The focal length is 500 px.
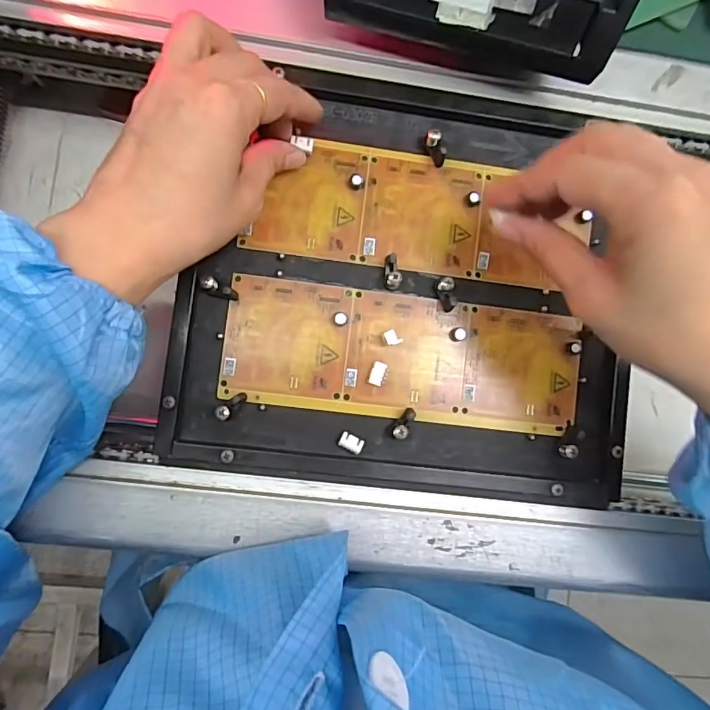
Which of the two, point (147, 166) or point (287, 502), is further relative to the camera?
point (287, 502)

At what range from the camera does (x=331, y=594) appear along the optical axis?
0.655ft

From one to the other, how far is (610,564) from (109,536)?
0.944ft

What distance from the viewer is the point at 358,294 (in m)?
0.29

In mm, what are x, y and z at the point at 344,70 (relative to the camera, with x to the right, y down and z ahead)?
(-6, -170, 295)

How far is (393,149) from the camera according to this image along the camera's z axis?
0.981ft

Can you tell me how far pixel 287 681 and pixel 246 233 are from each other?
0.22 metres

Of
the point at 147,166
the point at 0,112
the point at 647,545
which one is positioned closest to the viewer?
the point at 147,166

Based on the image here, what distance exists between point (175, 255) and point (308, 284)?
0.09 m

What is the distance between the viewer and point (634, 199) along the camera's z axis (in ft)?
0.60

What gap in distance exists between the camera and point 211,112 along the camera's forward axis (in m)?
0.21

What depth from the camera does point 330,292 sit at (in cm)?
29.4

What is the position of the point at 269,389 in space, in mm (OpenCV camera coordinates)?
(-50, 20, 289)

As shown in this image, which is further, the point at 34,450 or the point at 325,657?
the point at 34,450

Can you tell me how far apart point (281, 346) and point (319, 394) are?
0.118ft

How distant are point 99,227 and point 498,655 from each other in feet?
0.80

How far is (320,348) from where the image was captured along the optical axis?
292 mm

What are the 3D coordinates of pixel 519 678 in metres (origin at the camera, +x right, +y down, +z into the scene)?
(0.064, 0.127, 0.194)

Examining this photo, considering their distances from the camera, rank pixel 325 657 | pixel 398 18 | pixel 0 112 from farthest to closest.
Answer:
pixel 0 112 → pixel 398 18 → pixel 325 657

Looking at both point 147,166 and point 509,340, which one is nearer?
point 147,166

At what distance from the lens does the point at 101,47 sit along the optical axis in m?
0.29

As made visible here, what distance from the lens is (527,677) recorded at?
19.6 cm

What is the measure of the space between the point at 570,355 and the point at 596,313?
10.2cm
